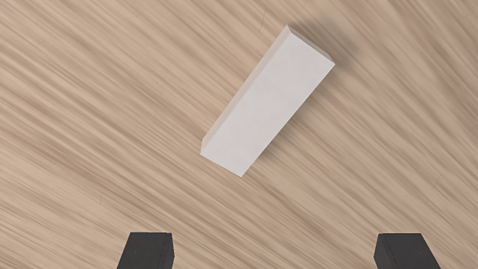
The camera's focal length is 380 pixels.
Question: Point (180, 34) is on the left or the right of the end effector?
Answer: Left.

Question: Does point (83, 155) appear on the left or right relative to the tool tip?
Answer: Left.

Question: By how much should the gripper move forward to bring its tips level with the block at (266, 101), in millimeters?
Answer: 112 millimeters.

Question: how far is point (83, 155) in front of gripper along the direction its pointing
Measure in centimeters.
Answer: 12.9 centimeters.

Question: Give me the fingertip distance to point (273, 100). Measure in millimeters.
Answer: 112 millimeters.

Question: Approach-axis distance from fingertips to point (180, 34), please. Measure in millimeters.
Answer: 130 millimeters.

